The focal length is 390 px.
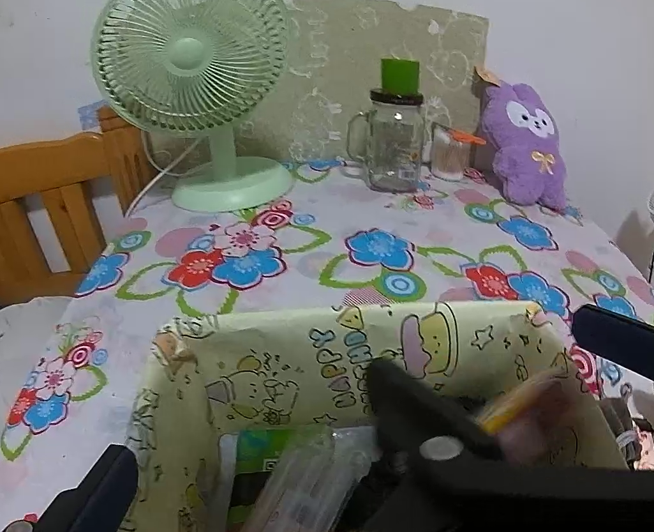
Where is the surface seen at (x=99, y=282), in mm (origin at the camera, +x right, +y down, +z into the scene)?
(-241, 9, 370)

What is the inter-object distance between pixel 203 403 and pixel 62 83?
0.64 m

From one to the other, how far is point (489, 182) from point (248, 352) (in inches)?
22.42

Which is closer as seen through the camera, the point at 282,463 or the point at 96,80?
the point at 282,463

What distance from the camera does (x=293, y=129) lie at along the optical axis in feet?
2.07

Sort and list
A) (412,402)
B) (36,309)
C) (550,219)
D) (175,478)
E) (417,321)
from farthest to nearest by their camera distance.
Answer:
(550,219)
(36,309)
(417,321)
(175,478)
(412,402)

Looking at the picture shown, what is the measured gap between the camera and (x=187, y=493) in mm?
144

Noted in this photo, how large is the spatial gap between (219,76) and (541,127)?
47.9cm

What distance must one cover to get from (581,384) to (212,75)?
40.5cm

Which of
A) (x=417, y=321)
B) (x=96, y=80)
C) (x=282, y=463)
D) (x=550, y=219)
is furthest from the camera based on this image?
(x=550, y=219)

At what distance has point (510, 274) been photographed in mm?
390

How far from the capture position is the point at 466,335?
19.2 centimetres

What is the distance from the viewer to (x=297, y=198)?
1.721 ft

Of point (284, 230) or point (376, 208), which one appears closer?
point (284, 230)

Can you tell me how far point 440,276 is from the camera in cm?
38.0

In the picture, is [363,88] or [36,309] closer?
[36,309]

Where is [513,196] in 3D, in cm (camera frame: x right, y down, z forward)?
(28.4, -11.6, 54.9)

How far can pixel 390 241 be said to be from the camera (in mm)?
429

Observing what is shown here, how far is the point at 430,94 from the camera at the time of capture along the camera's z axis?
608 mm

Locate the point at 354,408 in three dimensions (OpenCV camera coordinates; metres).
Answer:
(0.016, 0.078, 0.207)

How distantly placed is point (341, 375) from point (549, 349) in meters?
0.11

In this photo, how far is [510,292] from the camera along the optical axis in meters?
0.36

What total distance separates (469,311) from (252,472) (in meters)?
0.14
